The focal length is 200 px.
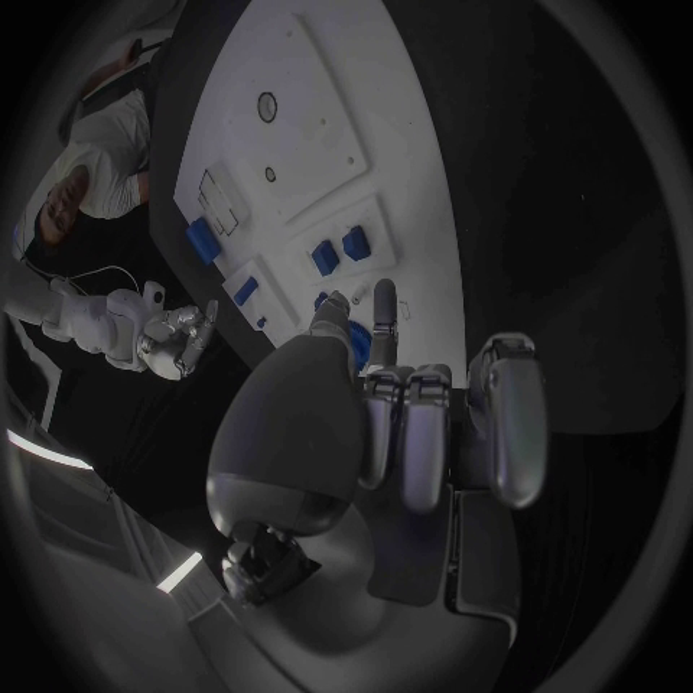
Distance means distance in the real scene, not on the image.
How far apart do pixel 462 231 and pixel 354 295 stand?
0.112 m

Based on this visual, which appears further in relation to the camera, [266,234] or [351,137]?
[266,234]

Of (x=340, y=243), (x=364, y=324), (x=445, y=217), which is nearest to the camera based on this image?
(x=445, y=217)

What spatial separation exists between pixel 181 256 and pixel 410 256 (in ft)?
1.830

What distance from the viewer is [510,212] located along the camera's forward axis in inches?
3.90

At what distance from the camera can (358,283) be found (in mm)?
202

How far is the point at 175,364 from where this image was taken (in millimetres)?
217

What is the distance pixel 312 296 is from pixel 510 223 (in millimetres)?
219

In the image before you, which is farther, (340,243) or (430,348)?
(430,348)

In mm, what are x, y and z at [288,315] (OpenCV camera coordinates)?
(-93, -40, 286)

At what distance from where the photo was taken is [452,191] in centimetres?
11.2

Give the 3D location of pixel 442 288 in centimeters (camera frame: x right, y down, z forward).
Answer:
(8.1, -4.3, 16.1)

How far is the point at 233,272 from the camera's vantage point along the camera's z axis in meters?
0.299

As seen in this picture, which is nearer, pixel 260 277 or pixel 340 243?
pixel 340 243

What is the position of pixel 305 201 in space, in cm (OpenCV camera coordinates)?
(-4.0, -10.4, 15.5)

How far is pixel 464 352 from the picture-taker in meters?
0.195

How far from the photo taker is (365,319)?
23.2cm

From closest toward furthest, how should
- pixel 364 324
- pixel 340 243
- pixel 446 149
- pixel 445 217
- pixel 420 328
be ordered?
1. pixel 446 149
2. pixel 445 217
3. pixel 340 243
4. pixel 420 328
5. pixel 364 324

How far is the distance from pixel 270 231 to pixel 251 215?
0.102ft

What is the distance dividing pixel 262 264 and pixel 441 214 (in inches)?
8.73

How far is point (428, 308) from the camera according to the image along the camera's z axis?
18.2 centimetres

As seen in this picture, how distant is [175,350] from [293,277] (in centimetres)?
19.5

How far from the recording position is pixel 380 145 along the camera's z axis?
4.30 inches
